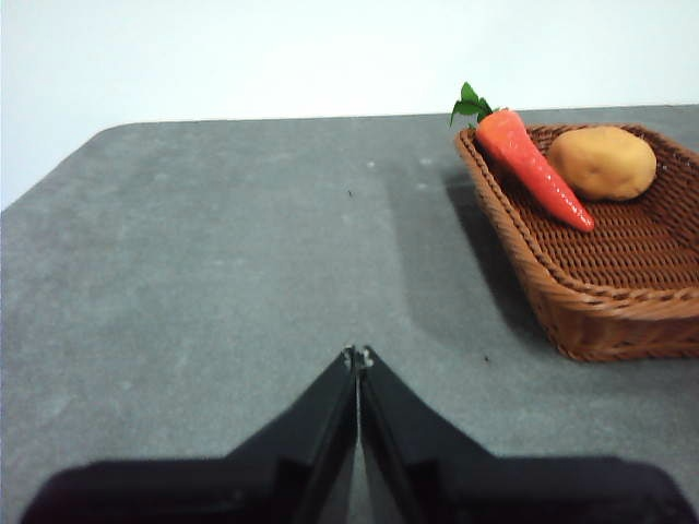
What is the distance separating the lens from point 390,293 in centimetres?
36.2

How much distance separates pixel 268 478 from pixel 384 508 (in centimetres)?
4.5

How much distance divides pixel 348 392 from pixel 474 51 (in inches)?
27.83

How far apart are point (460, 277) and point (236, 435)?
0.660ft

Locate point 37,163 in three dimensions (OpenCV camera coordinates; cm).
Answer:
(-47.8, -14.9, 74.4)

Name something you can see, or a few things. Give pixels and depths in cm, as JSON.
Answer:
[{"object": "basket", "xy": [612, 274], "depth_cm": 35.8}]

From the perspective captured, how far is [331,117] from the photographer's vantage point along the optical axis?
74.0 cm

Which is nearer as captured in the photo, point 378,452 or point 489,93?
point 378,452

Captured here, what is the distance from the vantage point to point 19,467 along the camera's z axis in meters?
0.24

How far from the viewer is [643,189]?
1.431ft

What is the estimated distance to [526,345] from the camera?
314 mm

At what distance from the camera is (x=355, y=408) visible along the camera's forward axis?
0.384 feet

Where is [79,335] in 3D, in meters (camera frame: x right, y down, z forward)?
(-0.181, 0.047, 0.324)

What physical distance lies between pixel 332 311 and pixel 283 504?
0.948 feet

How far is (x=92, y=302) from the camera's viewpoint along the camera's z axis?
0.35 meters

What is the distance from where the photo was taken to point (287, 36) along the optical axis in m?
0.68

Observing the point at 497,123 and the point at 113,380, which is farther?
the point at 497,123

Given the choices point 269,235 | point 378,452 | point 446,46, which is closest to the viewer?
point 378,452
